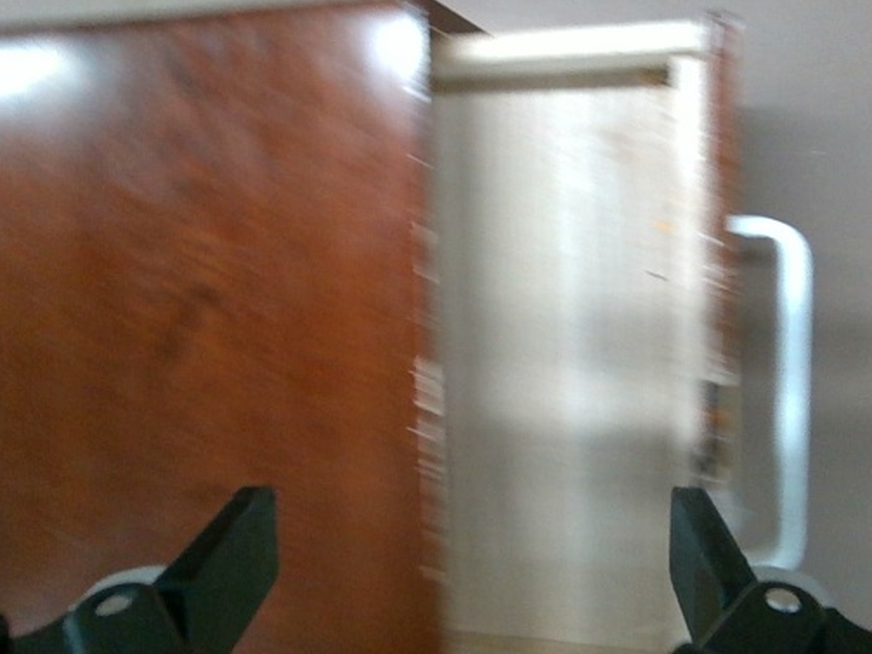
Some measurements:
From the fingertips, the distance to the white bar handle seen at <789, 380> comes to 0.325 m.
To line up with the pale tray seen at <564, 344>, the gripper must shift right.
In camera coordinates, the pale tray seen at <564, 344> has a depth of 0.318 m.
